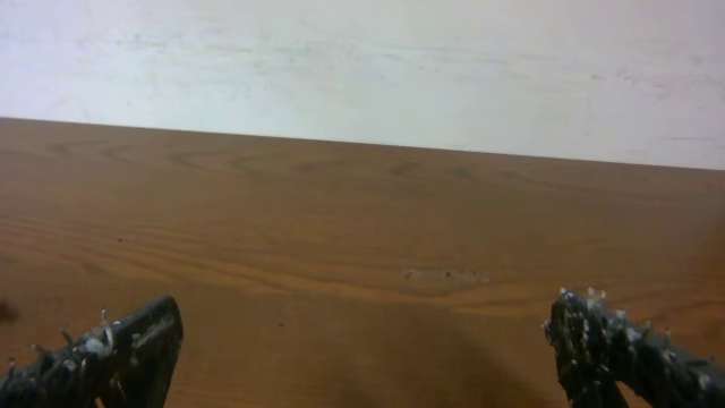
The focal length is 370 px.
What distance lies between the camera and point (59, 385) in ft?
0.20

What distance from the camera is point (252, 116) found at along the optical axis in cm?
59.1

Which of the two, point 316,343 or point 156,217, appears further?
point 156,217

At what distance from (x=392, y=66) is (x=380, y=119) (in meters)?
0.08

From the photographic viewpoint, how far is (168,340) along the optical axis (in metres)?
0.09

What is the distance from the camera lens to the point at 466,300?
32.9 centimetres

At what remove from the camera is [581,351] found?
0.08 metres

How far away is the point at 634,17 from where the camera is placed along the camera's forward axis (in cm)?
46.5

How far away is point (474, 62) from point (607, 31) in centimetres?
17.0

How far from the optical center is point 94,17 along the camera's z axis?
1.791ft

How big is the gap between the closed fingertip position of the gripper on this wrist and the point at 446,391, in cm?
19.8

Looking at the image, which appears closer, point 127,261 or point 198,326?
point 198,326

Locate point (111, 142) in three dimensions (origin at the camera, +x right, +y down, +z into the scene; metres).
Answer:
(-0.394, -0.096, 0.581)

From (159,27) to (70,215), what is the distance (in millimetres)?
305

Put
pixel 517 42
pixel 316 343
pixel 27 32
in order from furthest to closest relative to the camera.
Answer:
pixel 27 32 > pixel 517 42 > pixel 316 343

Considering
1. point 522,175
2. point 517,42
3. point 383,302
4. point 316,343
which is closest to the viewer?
point 316,343

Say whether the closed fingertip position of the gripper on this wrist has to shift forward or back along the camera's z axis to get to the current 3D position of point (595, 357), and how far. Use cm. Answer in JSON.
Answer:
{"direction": "back", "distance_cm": 1.8}

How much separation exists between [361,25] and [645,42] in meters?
0.37

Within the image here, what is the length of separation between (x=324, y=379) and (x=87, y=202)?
37.2 cm

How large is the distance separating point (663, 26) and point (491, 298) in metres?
0.43

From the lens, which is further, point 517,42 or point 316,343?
point 517,42

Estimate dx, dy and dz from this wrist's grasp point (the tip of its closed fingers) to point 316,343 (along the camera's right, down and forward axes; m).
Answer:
(-0.033, 0.075, 0.191)

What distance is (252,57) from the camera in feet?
1.79

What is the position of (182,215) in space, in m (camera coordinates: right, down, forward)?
(-0.202, 0.015, 0.420)

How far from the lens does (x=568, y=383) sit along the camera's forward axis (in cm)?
8.7

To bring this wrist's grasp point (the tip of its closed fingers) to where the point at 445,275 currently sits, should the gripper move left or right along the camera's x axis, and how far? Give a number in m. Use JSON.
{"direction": "right", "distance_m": 0.084}

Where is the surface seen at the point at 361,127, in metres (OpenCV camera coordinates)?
(0.004, -0.117, 0.577)
